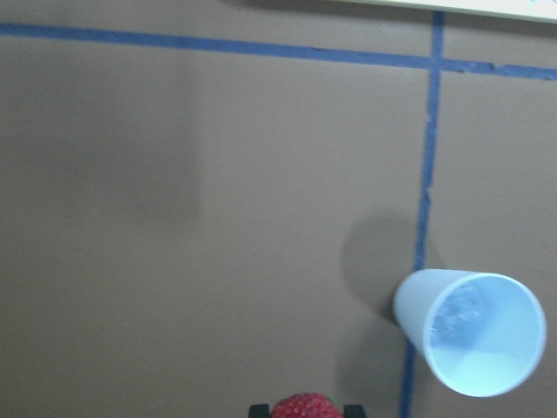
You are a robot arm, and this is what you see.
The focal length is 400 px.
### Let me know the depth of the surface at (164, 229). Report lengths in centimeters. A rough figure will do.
31

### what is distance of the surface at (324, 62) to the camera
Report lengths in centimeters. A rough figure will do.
32

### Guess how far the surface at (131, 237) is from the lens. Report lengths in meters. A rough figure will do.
0.31

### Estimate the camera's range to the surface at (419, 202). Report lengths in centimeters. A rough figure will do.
33

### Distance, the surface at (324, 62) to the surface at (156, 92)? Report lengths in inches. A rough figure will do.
5

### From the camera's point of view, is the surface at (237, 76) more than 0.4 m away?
no

